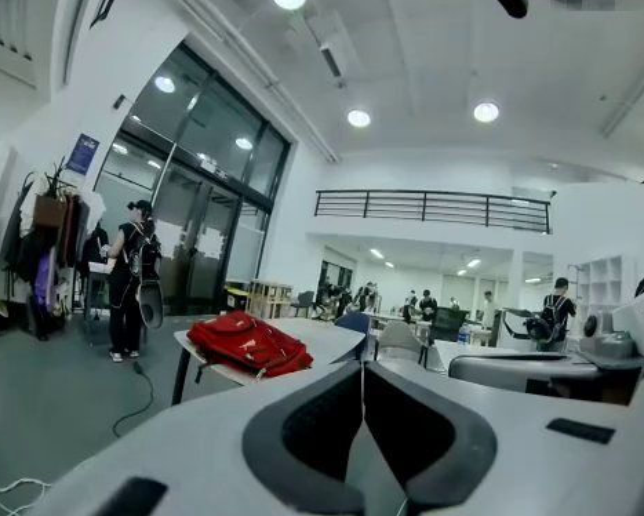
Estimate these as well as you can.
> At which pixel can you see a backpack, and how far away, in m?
(x=247, y=342), 0.84 m
